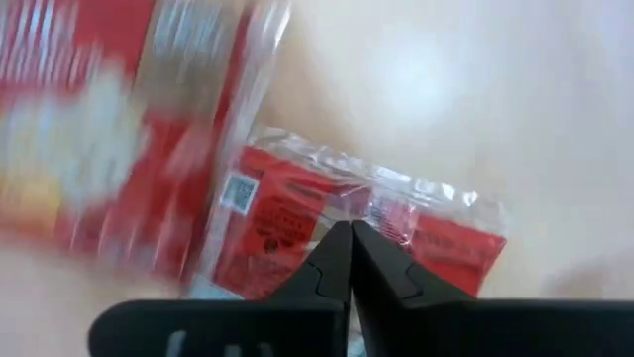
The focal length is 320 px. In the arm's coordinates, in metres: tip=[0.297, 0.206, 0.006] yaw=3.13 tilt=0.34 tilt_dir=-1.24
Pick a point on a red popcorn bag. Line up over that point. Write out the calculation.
Red popcorn bag: at (131, 89)
Going straight down, the gripper lands at: (349, 226)
Offset right in the image ≈ -0.079 m
Offset up in the image ≈ 0.051 m
Image right, in the arm's axes = (cos(yaw), sin(yaw)) = (cos(3.13), sin(3.13)) = (-1.000, 0.012)
Image up, in the arm's axes = (-sin(yaw), cos(yaw)) = (-0.012, -1.000)
Move = offset right × image right + offset up × image up = -0.079 × (-1.000, 0.012) + 0.051 × (-0.012, -1.000) = (0.078, -0.052) m
Goal = tip + move = (0.297, 0.206) + (0.078, -0.052) = (0.375, 0.154) m
Length of the move = √(0.078² + (-0.052)²) = 0.094 m
Lined up to begin with (within 0.02 m)? 0.094 ≥ 0.02, so no
